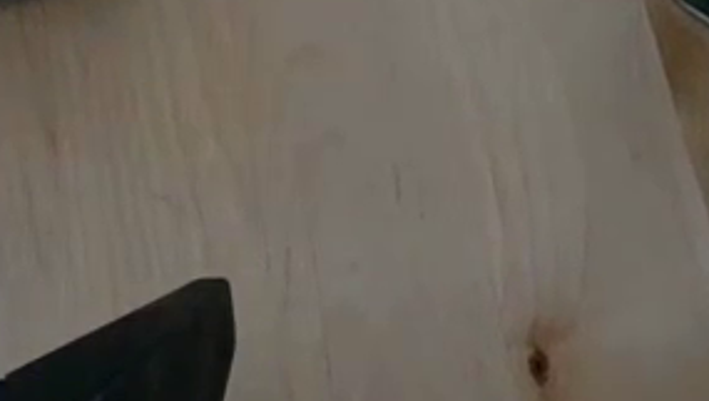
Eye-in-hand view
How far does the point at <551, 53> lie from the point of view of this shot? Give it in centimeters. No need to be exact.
16
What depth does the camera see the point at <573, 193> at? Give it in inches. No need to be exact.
6
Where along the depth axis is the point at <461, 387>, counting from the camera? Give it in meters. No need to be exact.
0.15
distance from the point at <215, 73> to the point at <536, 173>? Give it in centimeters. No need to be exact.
7
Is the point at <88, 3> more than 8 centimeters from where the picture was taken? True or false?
True.
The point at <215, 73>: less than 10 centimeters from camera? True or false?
False.
